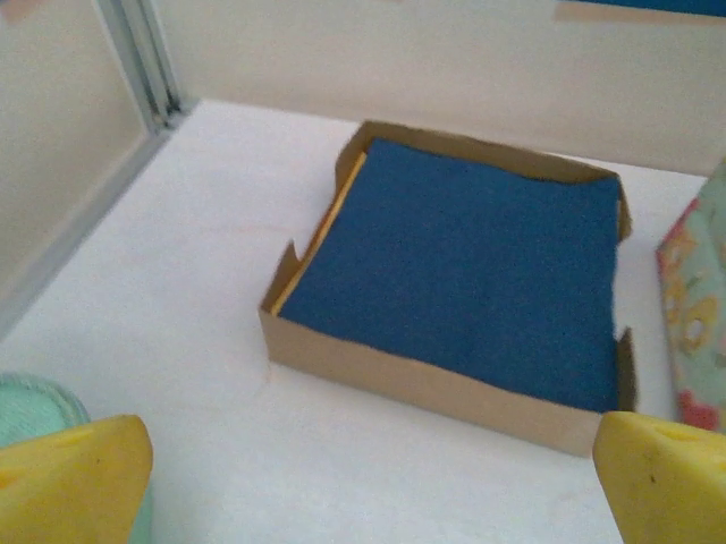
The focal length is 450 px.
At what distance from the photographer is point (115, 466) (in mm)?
83

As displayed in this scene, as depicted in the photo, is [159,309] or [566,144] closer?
[159,309]

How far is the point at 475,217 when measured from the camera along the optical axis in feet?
1.074

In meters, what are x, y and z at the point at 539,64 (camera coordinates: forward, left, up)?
(0.414, -0.164, 0.194)

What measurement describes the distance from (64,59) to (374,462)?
425 millimetres

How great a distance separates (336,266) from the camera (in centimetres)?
29.5

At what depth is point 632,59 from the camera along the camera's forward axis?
0.395 metres

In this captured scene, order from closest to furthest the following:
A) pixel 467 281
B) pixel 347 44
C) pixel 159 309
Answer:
pixel 467 281
pixel 159 309
pixel 347 44

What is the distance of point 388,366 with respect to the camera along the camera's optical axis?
25.0 centimetres

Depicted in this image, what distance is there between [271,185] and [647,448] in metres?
0.367

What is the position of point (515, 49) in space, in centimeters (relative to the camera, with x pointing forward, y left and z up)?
(40.9, -14.0, 20.5)

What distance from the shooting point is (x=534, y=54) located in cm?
40.9

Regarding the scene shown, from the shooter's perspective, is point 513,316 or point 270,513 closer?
point 270,513

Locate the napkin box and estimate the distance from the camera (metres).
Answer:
[454,273], 0.293 metres

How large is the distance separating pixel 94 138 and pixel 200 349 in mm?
283

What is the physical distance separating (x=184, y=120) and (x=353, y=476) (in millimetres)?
419

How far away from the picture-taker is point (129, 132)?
1.603ft

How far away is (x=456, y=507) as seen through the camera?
24.1cm
